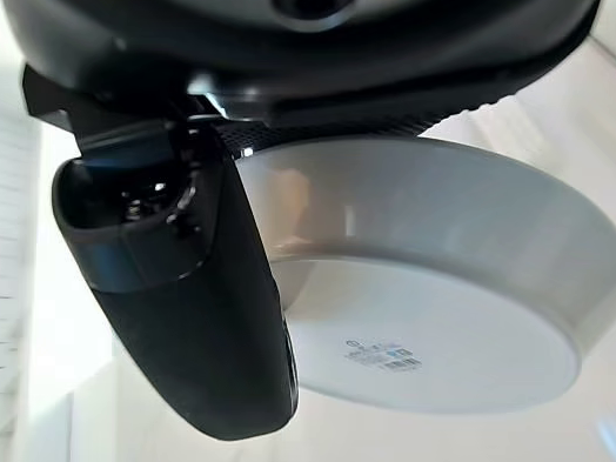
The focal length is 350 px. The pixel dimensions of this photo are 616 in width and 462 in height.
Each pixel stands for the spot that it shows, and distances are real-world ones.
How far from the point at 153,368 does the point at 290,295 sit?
0.190ft

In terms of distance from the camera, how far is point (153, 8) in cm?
4.3

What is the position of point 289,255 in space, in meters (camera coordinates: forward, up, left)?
(0.106, -0.008, 0.006)

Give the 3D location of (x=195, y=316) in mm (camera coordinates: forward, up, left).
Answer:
(63, -16, 21)

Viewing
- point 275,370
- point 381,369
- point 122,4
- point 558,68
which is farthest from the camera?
point 558,68

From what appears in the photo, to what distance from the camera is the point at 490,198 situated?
100 millimetres

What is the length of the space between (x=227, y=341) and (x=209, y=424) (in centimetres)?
3.1

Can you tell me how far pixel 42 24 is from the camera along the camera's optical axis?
0.145 ft

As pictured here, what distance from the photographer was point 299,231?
0.104 meters

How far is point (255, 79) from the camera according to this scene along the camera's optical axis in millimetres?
50

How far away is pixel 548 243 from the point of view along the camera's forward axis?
0.341ft

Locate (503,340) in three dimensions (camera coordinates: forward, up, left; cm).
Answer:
(11.9, -3.5, -6.2)

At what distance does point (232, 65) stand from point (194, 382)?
0.062 metres

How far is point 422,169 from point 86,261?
0.265 feet

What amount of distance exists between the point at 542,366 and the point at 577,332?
0.020 m

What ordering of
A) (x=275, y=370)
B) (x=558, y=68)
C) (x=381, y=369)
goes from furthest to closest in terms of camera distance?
(x=558, y=68) → (x=381, y=369) → (x=275, y=370)

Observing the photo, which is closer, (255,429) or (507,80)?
(507,80)

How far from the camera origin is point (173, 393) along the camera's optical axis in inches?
2.94

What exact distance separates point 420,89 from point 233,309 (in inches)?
1.93

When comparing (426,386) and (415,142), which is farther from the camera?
(426,386)

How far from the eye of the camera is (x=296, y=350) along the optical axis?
0.490 feet

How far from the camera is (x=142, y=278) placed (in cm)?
5.6

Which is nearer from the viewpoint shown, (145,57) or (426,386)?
(145,57)
